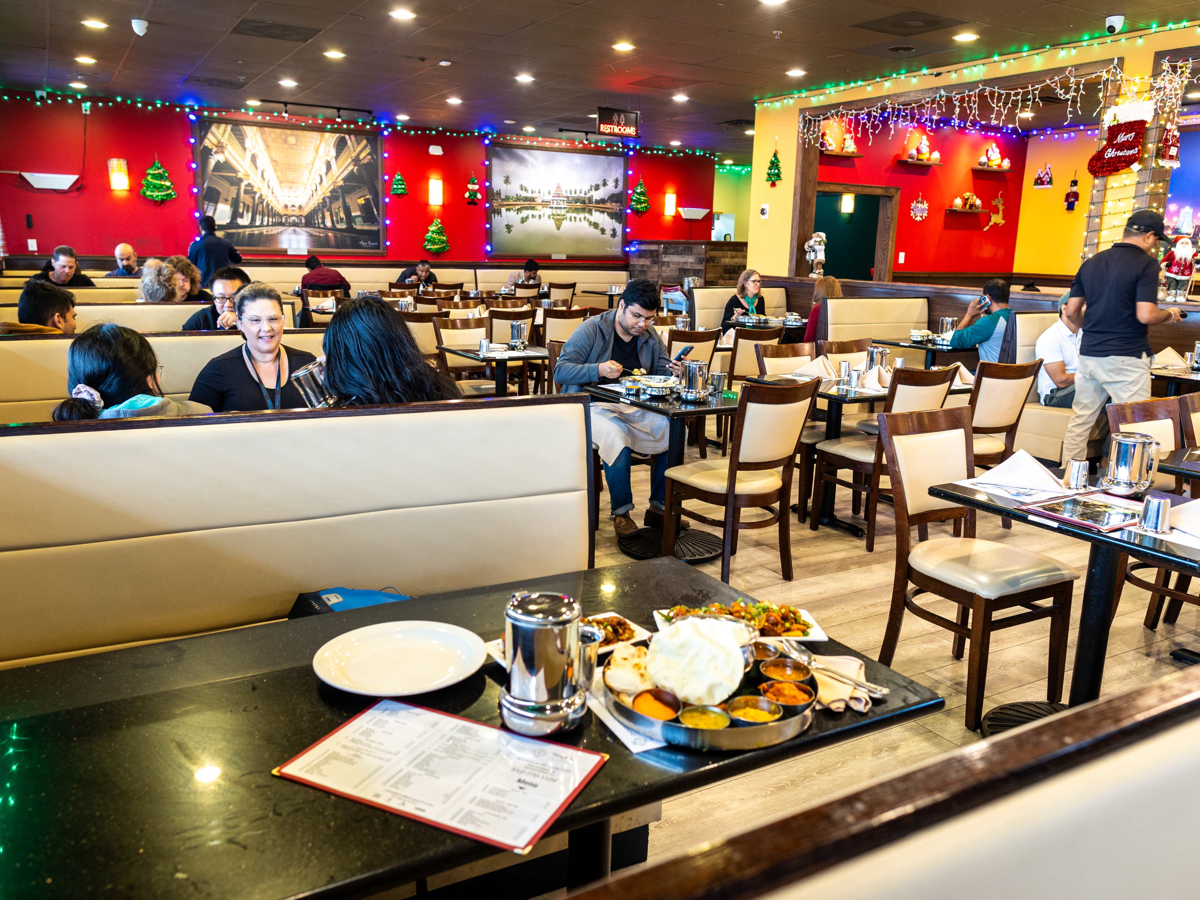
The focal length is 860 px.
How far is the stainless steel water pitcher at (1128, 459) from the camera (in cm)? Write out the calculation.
Edge pixels: (1128, 431), (1128, 495)
Real size across the line of sight ≈ 18.7 cm
Apparent size = 495 − 431 = 64 px
Distance = focal length × real size ÷ apparent size = 860 × 18.7 ÷ 64 = 251.3 cm
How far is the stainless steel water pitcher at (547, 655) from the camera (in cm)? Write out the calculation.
Edge pixels: (542, 591), (541, 735)
Real size across the line of sight ≈ 19.1 cm
Apparent size = √((542 − 541)² + (735 − 591)²) = 144 px
Distance = focal length × real size ÷ apparent size = 860 × 19.1 ÷ 144 = 114.1 cm
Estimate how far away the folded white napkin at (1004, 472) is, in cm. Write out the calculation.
Edge pixels: (957, 481), (1065, 491)
Real size across the line of sight ≈ 33.0 cm
Apparent size = √((1065 − 957)² + (491 − 481)²) = 108 px
Distance = focal length × real size ÷ apparent size = 860 × 33.0 ÷ 108 = 262.8 cm
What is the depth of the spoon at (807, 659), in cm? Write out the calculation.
Edge pixels: (773, 640), (883, 696)
Real size across the line of sight ≈ 18.8 cm
Apparent size = √((883 − 773)² + (696 − 640)²) = 123 px
Distance = focal length × real size ÷ apparent size = 860 × 18.8 ÷ 123 = 131.4 cm
